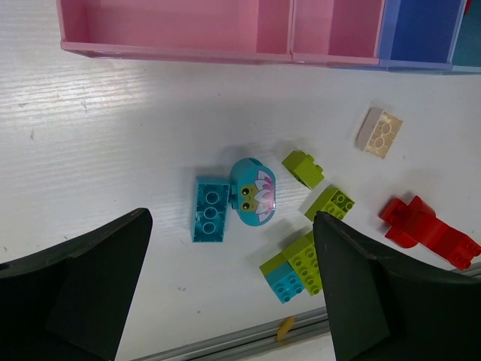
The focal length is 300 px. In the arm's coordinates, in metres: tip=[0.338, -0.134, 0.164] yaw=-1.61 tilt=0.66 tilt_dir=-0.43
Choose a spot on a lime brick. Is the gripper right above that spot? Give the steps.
Lime brick: at (333, 202)
Where the gripper would land: (191, 158)
Offset right in the image ≈ 0.152 m
Offset up in the image ≈ -0.054 m
Image right, in the arm's axes = (cos(yaw), sin(yaw)) = (cos(-1.61), sin(-1.61)) = (-0.039, -0.999)
Image up, in the arm's axes = (-sin(yaw), cos(yaw)) = (0.999, -0.039)
Move = offset right × image right + offset up × image up = 0.152 × (-0.039, -0.999) + (-0.054) × (0.999, -0.039) = (-0.060, -0.150) m
Target = tip + move = (0.338, -0.134) + (-0.060, -0.150) = (0.278, -0.284) m
Distance to move = √((-0.060)² + (-0.150)²) = 0.162 m
Lined up (within 0.02 m)? 0.162 ≥ 0.02, so no
